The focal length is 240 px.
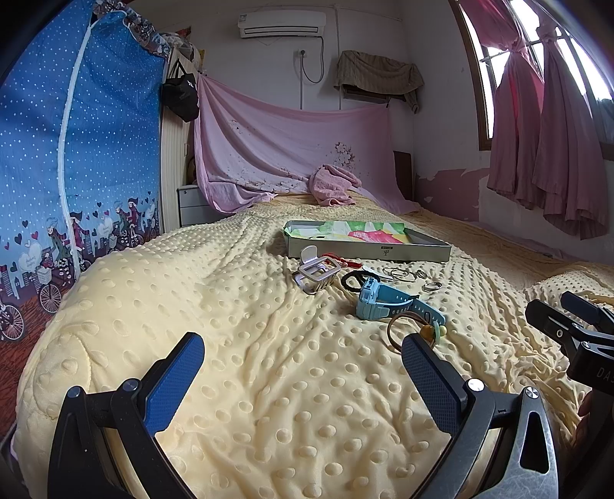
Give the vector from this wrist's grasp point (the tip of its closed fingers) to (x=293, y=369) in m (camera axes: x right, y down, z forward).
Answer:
(-0.008, 0.052, 0.058)

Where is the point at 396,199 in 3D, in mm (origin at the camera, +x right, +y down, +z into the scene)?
(745, -548, 1735)

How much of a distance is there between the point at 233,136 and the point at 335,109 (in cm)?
91.4

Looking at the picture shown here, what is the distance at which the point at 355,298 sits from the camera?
30.4 centimetres

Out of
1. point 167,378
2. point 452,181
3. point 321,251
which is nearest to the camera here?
point 167,378

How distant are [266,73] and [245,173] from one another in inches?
41.57

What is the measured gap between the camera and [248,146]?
1.577 m

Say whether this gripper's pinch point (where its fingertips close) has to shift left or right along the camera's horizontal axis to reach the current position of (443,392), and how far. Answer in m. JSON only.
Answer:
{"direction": "right", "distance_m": 0.049}

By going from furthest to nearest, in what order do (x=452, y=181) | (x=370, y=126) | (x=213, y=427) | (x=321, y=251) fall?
(x=370, y=126), (x=452, y=181), (x=321, y=251), (x=213, y=427)

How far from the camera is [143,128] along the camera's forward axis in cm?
81.4

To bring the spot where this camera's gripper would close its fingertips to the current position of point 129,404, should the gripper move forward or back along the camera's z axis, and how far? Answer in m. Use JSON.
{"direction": "back", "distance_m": 0.080}

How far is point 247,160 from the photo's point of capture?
1589mm

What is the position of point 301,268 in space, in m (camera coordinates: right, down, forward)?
(-0.002, 0.001, 0.311)

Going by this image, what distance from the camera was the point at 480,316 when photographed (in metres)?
0.253

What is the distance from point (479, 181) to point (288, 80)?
1.722m

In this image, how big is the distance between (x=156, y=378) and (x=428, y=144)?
2.166 m

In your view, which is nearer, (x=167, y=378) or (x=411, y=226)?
(x=167, y=378)

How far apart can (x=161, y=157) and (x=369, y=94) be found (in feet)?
5.834

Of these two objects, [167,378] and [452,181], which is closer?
[167,378]

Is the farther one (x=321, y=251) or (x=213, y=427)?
(x=321, y=251)

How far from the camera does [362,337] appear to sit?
219mm

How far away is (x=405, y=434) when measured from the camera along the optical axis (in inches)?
4.82

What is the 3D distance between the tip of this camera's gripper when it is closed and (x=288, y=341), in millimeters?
99

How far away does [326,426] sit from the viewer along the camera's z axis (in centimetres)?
13.7

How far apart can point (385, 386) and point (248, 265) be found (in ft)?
0.854

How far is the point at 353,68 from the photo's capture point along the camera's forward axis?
1460 mm

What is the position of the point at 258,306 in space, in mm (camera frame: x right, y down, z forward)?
(-50, 43, 262)
